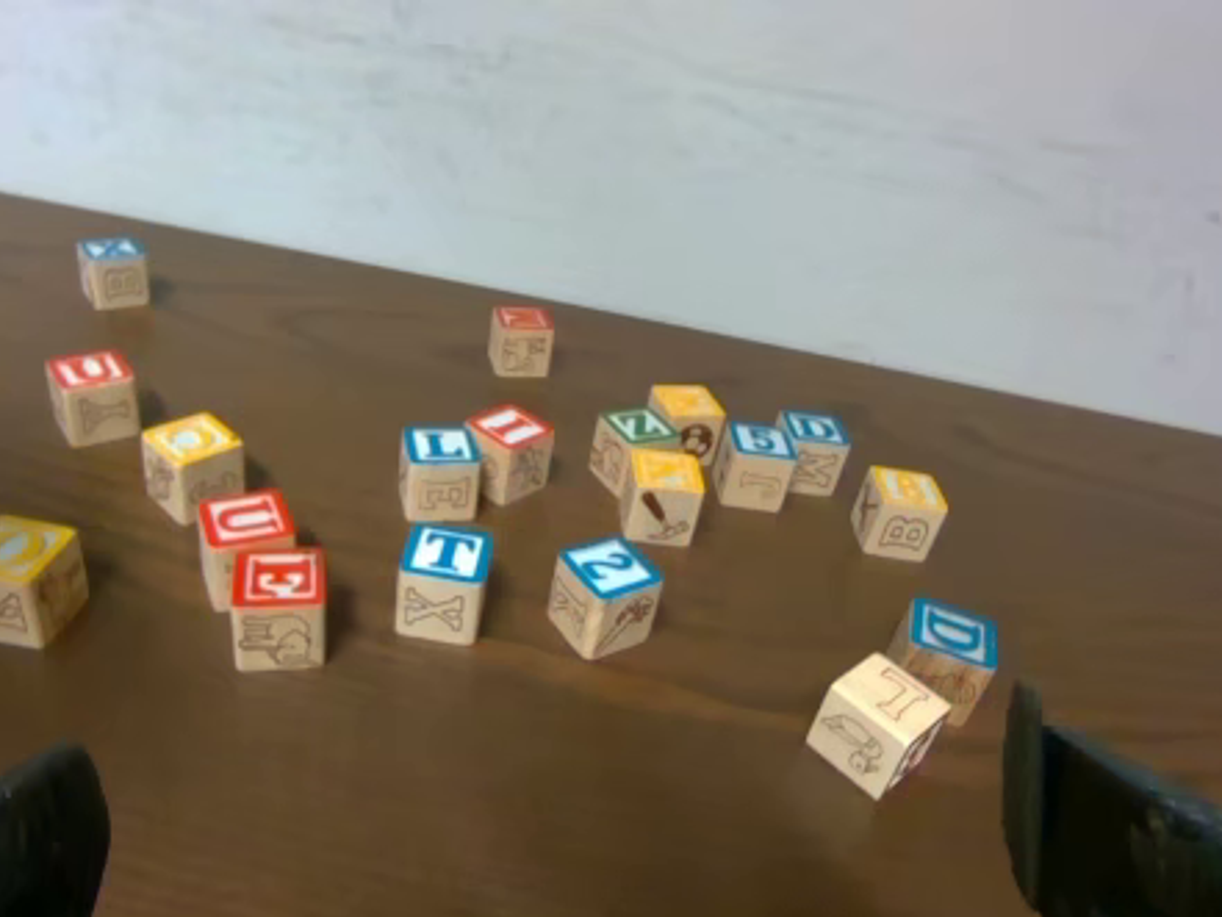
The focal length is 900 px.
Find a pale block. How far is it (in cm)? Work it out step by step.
Pixel: (605, 585)
Endpoints: (605, 541), (605, 655)
Size in the image = 655 − 541 = 114 px
Actual size ≈ 4.2 cm
Distance = focal length × actual size / size in the image = 900 × 4.2 / 114 = 33.2 cm
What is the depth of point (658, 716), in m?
0.313
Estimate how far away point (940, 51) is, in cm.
49.0
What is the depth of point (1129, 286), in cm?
54.2
